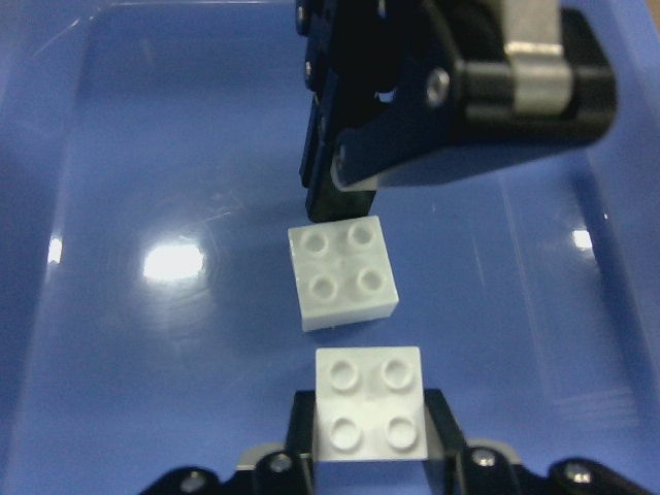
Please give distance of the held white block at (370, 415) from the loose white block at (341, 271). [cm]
4.5

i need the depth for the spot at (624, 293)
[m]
0.180

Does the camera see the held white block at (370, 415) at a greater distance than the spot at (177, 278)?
nope

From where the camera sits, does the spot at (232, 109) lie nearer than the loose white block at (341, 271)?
nope

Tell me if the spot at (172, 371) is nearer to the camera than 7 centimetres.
nope

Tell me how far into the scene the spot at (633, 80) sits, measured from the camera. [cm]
18.5

